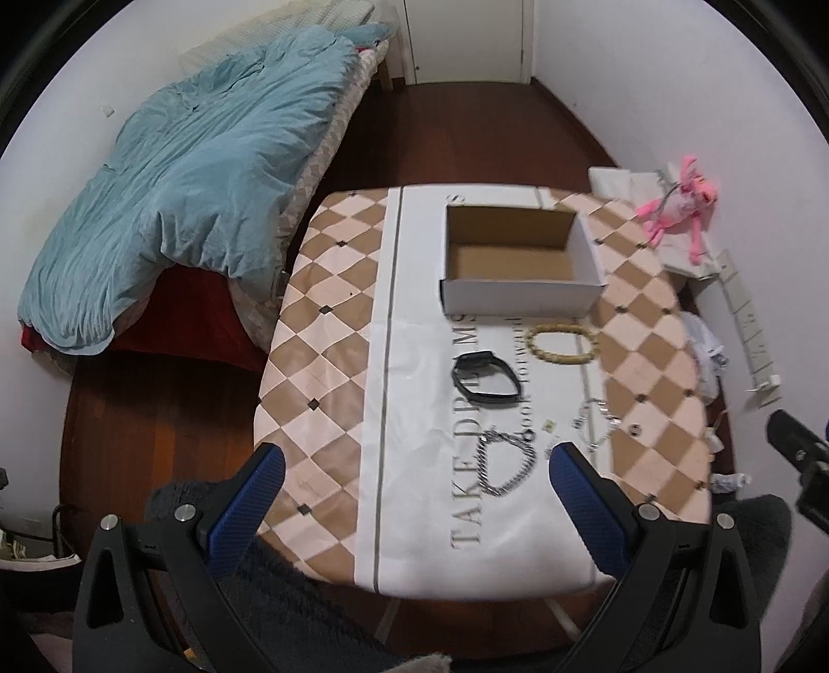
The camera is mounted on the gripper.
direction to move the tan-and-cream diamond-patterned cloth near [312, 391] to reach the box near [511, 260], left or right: right
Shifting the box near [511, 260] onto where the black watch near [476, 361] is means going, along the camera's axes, 6.4 centimetres to the left, 13.2 centimetres down and 7.2 centimetres back.
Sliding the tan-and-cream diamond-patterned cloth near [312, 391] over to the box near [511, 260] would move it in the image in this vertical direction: up.
